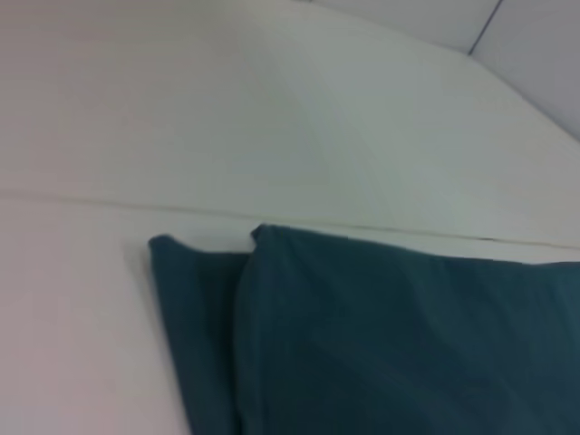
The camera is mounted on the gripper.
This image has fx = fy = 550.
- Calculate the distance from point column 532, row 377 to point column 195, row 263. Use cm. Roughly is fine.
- 21 cm
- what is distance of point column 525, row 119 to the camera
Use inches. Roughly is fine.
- 35 in
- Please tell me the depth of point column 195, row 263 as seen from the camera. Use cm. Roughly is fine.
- 30 cm
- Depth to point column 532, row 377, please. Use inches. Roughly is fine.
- 13 in
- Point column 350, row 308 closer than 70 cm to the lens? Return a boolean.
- true
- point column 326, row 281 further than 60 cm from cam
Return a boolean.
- false
